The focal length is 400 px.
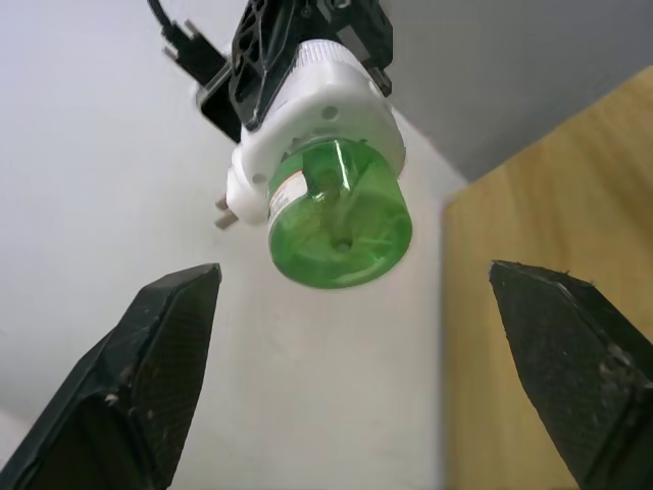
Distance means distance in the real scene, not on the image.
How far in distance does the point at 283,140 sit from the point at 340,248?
0.043m

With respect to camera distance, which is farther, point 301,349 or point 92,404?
point 301,349

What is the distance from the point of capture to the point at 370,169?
0.430 ft

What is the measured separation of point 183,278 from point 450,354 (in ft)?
1.225

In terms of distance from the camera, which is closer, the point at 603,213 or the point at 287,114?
the point at 287,114

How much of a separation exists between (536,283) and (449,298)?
0.402 meters

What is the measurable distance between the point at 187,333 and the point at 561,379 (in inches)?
2.79

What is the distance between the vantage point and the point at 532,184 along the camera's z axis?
48.1 cm

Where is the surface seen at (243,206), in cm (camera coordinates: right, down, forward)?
(-3.4, -1.6, 17.0)

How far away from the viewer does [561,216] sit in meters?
0.407

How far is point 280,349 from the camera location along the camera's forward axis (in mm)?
293

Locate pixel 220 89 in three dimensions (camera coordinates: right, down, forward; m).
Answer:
(-0.058, -0.088, 0.228)

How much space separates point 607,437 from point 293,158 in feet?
0.363

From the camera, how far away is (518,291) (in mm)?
89

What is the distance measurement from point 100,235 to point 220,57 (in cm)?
12.8

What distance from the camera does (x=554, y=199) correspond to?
1.421 ft

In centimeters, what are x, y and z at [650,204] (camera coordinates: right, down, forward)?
(27.6, -3.4, 33.6)

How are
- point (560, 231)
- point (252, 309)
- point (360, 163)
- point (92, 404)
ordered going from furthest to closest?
1. point (560, 231)
2. point (252, 309)
3. point (360, 163)
4. point (92, 404)

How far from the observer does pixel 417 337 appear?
0.412 m

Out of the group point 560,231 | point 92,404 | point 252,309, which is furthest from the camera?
point 560,231

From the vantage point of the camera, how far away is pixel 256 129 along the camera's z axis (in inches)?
5.70

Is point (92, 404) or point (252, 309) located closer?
point (92, 404)

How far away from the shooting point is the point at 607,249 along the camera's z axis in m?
0.340
